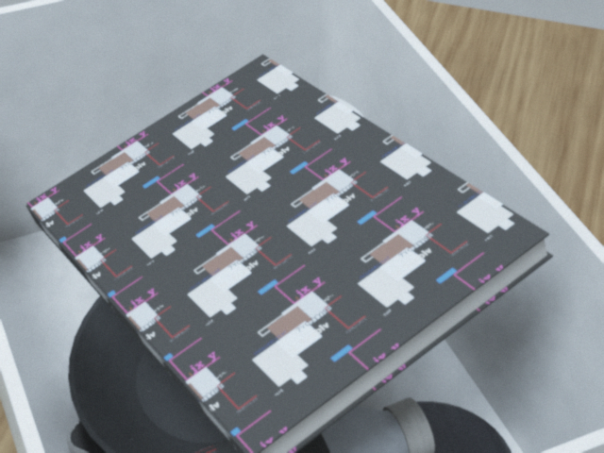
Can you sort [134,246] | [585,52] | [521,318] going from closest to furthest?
[134,246] < [521,318] < [585,52]

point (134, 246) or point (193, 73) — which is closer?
point (134, 246)

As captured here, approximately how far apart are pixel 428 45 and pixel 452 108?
0.33 m

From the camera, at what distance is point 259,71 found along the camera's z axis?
2.031ft

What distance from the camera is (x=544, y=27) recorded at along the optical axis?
930 millimetres

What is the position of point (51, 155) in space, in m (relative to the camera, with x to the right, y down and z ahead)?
(-0.156, -0.044, 0.708)

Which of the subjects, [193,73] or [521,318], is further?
[193,73]

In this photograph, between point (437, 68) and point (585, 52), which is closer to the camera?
point (437, 68)

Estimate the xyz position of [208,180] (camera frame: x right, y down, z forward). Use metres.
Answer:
(-0.046, -0.023, 0.560)

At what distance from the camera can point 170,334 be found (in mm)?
488

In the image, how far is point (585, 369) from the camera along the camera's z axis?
0.54 meters

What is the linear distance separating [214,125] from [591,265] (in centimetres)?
20.8

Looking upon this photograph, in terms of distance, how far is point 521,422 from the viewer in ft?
2.02

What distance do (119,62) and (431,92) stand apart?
0.648 feet

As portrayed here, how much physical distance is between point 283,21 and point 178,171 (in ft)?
0.60

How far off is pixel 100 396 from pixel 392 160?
0.21m

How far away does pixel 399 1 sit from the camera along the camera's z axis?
95.6cm

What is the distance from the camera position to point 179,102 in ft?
2.37

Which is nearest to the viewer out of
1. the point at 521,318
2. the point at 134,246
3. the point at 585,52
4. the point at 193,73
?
the point at 134,246

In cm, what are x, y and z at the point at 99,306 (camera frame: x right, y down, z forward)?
(-11.5, 4.5, 64.6)

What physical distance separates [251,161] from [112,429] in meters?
0.16

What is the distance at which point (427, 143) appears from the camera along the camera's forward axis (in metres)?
0.63

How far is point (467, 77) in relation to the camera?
2.882 feet
